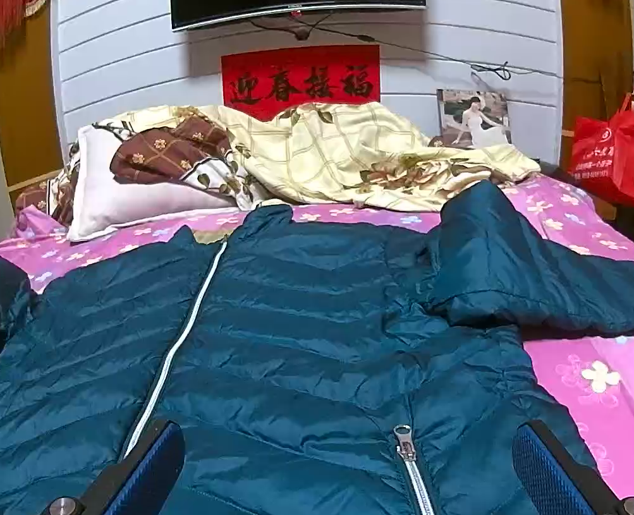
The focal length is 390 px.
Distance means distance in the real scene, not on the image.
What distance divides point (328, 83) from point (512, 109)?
613 mm

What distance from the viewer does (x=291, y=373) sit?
0.870ft

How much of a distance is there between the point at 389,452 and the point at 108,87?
1.402 m

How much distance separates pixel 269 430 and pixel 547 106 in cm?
137.4

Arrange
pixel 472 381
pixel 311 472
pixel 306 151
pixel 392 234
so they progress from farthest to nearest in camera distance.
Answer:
pixel 306 151 > pixel 392 234 > pixel 472 381 > pixel 311 472

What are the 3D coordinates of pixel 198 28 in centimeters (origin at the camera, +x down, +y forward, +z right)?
(-69.6, 98.6, -35.9)

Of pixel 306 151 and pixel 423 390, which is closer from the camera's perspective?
pixel 423 390

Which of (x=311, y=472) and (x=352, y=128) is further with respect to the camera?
(x=352, y=128)

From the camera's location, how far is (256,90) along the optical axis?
1.155 metres

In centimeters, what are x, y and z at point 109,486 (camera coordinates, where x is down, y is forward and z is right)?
(5.0, 6.9, -4.9)

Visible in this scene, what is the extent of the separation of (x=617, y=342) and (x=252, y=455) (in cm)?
35.0

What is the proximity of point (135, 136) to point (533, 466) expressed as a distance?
3.020 feet

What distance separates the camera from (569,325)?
0.990 feet

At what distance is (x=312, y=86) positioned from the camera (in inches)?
45.31

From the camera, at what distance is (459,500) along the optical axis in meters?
0.158

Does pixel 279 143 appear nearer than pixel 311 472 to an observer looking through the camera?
No

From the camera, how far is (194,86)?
3.755 feet

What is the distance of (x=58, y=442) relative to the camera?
0.203 metres

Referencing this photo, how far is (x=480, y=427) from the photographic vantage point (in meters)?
0.199

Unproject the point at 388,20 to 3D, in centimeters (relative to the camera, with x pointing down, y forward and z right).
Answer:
(-75.5, 105.2, 20.6)

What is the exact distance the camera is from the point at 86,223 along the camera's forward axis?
2.504 ft

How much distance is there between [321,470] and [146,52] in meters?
1.343

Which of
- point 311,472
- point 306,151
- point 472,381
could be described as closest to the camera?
point 311,472
